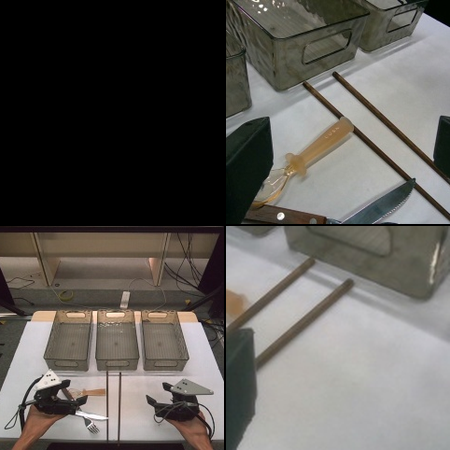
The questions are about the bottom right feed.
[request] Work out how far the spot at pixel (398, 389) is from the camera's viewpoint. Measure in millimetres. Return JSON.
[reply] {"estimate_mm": 219}
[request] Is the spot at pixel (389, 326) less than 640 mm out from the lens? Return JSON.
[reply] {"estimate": true}
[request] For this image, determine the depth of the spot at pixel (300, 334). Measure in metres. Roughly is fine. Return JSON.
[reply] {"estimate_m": 0.25}
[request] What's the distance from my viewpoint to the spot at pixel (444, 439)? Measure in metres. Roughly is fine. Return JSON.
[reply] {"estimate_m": 0.20}
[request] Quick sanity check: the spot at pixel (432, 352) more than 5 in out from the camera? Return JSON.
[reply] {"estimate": true}
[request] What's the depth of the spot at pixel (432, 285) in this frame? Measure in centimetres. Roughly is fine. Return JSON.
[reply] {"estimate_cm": 26}
